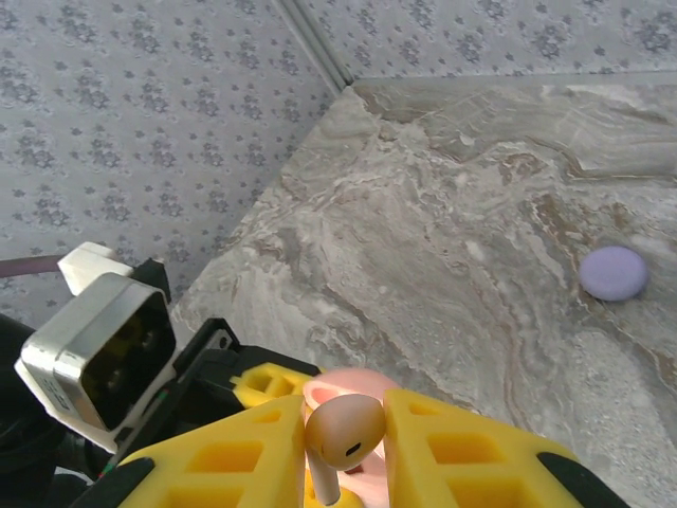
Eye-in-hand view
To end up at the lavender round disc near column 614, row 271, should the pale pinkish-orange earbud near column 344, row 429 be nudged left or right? right
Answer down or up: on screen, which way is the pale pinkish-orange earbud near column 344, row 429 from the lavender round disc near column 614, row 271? down
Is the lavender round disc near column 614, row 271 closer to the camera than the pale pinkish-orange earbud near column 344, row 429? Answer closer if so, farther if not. farther
